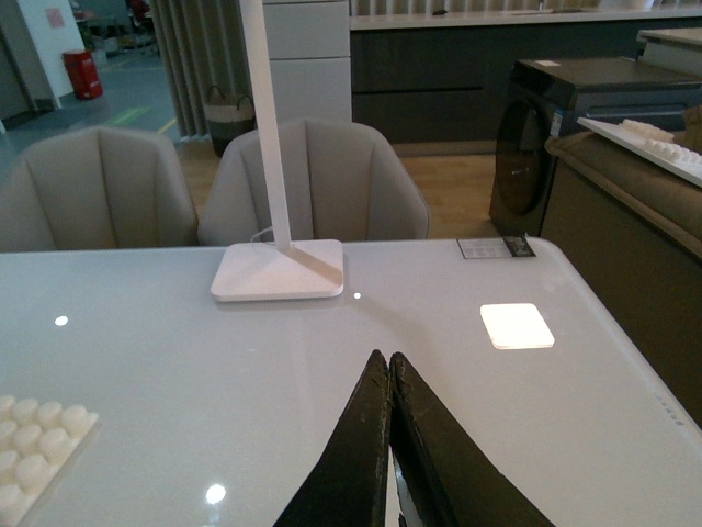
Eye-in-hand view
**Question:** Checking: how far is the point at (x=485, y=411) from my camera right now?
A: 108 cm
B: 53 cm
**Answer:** B

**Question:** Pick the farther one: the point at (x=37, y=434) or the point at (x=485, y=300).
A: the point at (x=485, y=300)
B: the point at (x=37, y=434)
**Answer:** A

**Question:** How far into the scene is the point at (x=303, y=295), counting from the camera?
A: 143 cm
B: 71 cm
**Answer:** B

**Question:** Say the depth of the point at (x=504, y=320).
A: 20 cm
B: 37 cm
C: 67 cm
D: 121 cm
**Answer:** C

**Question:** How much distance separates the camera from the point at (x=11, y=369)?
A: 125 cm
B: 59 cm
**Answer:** B

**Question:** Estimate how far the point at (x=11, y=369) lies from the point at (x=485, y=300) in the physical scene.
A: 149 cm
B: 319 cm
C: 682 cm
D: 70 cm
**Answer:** D

